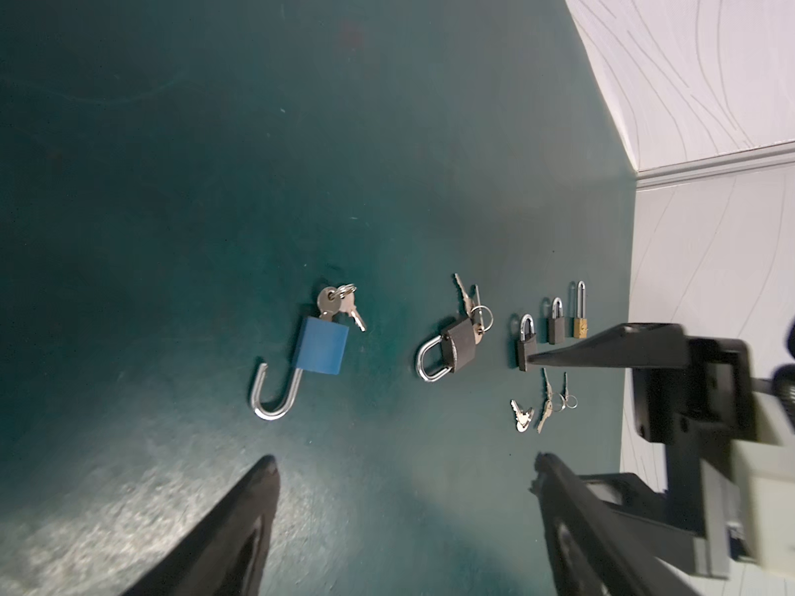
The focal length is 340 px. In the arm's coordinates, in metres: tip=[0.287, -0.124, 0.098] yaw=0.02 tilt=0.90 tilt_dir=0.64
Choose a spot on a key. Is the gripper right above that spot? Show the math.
Key: pixel (332, 302)
Going straight down, the gripper lands at: (263, 403)
Gap right in the image ≈ 0.035 m
Gap up in the image ≈ 0.042 m
Image right, in the arm's axes = (cos(yaw), sin(yaw)) = (cos(0.02), sin(0.02)) = (1.000, 0.020)
Image up, in the arm's axes = (-sin(yaw), cos(yaw)) = (-0.020, 1.000)
Move = gap right * image right + gap up * image up = 0.035 * (1.000, 0.020) + 0.042 * (-0.020, 1.000) = (0.034, 0.043) m
Goal = tip + move = (0.287, -0.124) + (0.034, 0.043) = (0.321, -0.081) m
Length of the move = sqrt(0.034^2 + 0.043^2) = 0.055 m
Lined up (within 0.02 m)? 0.055 >= 0.02, so no
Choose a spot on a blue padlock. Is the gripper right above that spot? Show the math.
Blue padlock: pixel (322, 345)
Going straight down, the gripper lands at: (263, 403)
Gap right in the image ≈ 0.026 m
Gap up in the image ≈ 0.022 m
Image right, in the arm's axes = (cos(yaw), sin(yaw)) = (cos(0.02), sin(0.02)) = (1.000, 0.020)
Image up, in the arm's axes = (-sin(yaw), cos(yaw)) = (-0.020, 1.000)
Move = gap right * image right + gap up * image up = 0.026 * (1.000, 0.020) + 0.022 * (-0.020, 1.000) = (0.026, 0.023) m
Goal = tip + move = (0.287, -0.124) + (0.026, 0.023) = (0.313, -0.101) m
Length of the move = sqrt(0.026^2 + 0.023^2) = 0.035 m
Lined up (within 0.02 m)? 0.035 >= 0.02, so no
